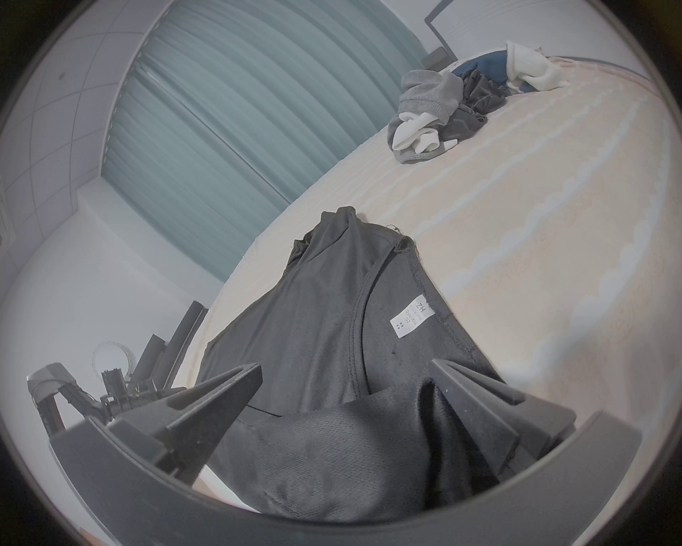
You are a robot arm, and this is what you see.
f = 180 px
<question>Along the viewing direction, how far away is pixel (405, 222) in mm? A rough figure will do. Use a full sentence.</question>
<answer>The photo places pixel (405, 222) at a depth of 210 mm.</answer>
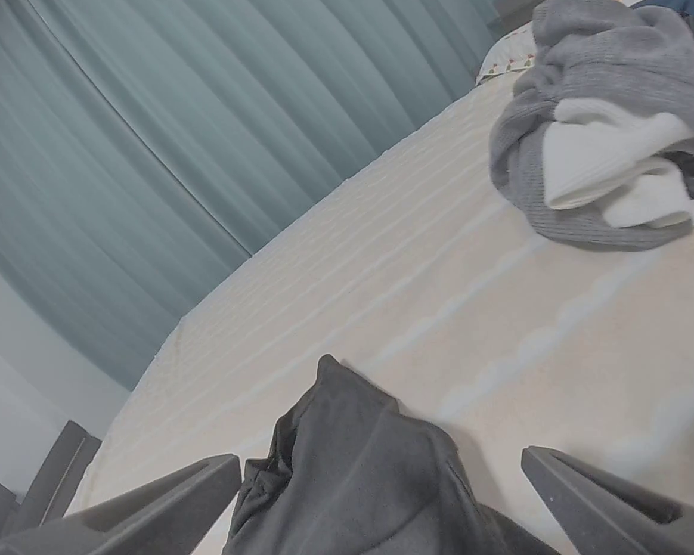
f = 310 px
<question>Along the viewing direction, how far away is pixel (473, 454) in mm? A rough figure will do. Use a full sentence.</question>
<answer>The photo places pixel (473, 454) at a depth of 129 mm.</answer>
